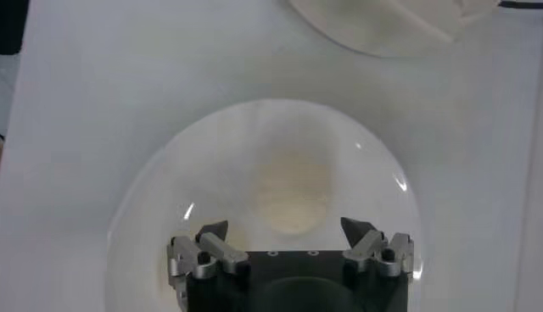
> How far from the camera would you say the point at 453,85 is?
approximately 34.6 cm
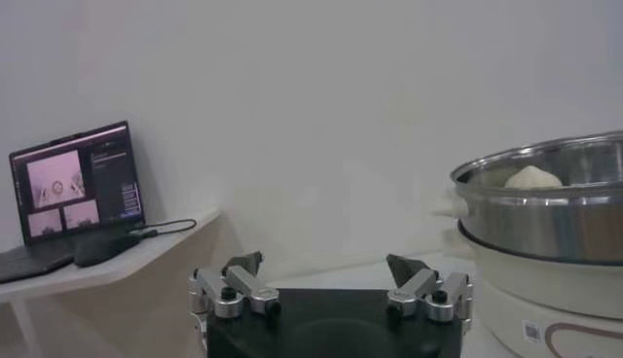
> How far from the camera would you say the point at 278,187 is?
approximately 76.9 cm
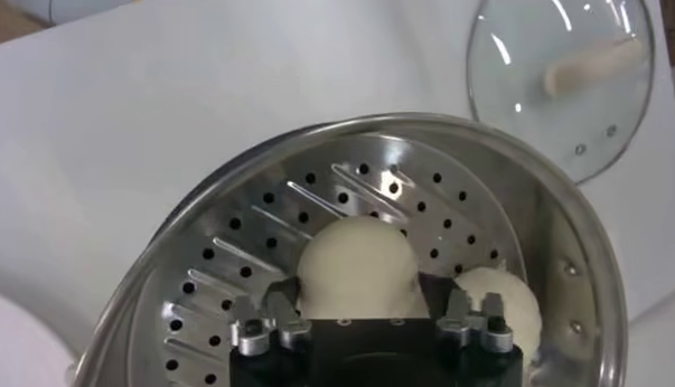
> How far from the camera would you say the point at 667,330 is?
approximately 51.4 cm
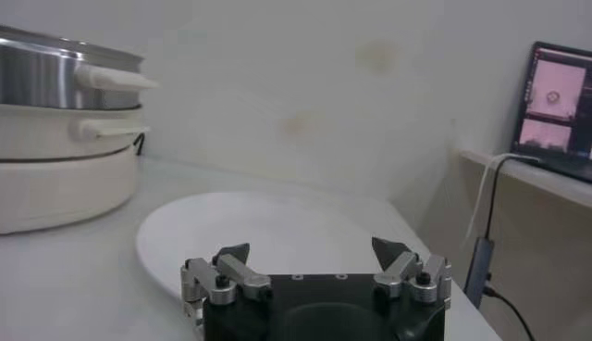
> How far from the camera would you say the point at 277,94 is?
approximately 70.1 cm
